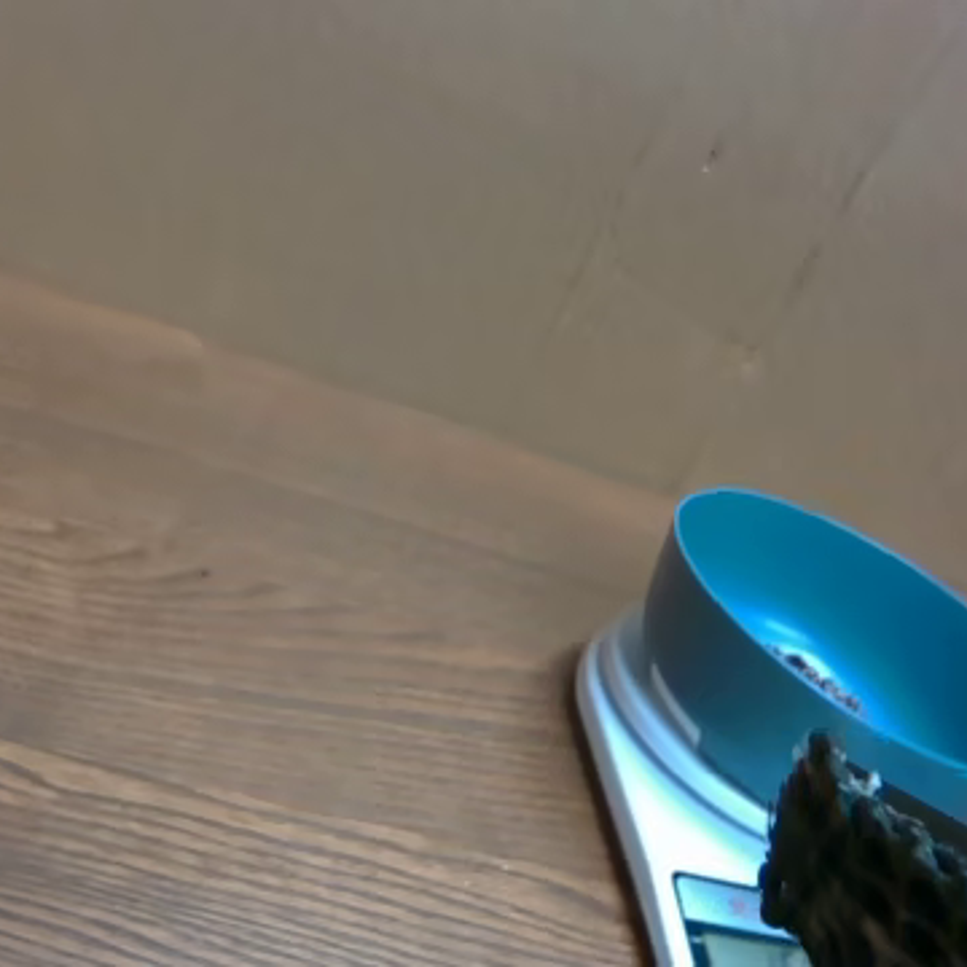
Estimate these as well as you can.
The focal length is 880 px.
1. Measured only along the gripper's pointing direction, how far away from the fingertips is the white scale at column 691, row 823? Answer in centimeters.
16.9 cm
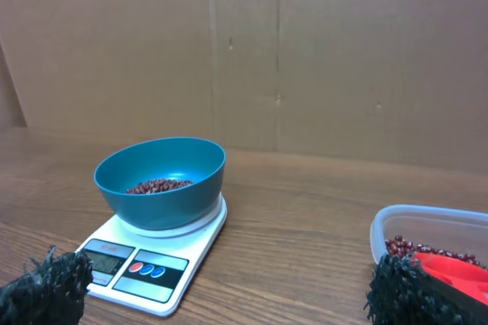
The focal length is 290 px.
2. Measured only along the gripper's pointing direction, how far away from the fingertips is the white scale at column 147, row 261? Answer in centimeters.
18.3 cm
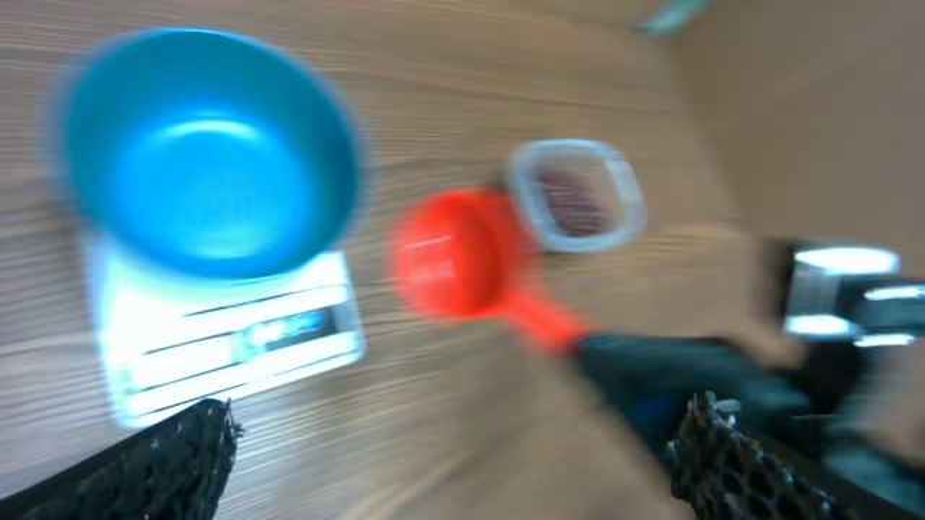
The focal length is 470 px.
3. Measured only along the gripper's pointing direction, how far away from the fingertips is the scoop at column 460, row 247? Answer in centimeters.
15.2 cm
